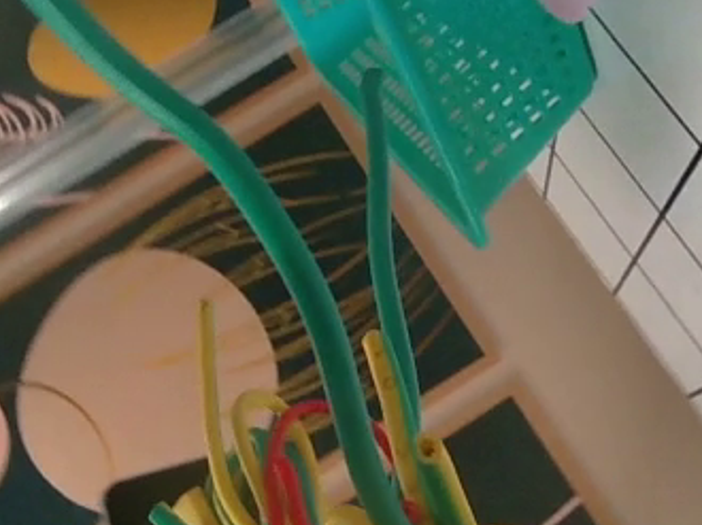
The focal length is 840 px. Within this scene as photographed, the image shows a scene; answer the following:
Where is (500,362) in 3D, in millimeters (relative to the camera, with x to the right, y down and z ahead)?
(137, 91, 758)

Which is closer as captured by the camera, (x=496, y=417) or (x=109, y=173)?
(x=496, y=417)

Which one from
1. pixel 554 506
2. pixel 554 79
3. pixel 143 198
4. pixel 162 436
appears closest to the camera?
pixel 554 79

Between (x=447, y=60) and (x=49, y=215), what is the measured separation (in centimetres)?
59.9

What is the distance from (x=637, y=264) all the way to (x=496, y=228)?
0.706ft

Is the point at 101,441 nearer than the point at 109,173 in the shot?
Yes

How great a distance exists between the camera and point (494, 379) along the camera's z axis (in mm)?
756

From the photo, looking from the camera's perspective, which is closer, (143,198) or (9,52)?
(9,52)

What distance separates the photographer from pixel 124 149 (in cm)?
87.9

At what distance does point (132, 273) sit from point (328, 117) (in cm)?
24.8

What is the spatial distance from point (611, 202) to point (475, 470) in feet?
0.99

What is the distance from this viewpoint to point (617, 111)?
0.45 metres

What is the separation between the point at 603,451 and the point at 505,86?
1.397 feet

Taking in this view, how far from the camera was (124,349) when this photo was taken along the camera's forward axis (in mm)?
827

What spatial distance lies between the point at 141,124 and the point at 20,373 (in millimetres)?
271

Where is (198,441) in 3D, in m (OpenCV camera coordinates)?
(-0.140, 0.166, 0.791)

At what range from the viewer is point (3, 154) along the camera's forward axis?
33.55 inches

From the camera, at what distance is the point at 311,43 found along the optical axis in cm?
69.6

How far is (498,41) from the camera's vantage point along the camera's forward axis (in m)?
0.40

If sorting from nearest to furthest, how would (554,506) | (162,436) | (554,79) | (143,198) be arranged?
(554,79) < (554,506) < (162,436) < (143,198)

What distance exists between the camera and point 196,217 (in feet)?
2.79

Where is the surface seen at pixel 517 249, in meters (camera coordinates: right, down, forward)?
(0.156, -0.012, 0.772)

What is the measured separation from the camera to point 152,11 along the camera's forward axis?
2.589 ft
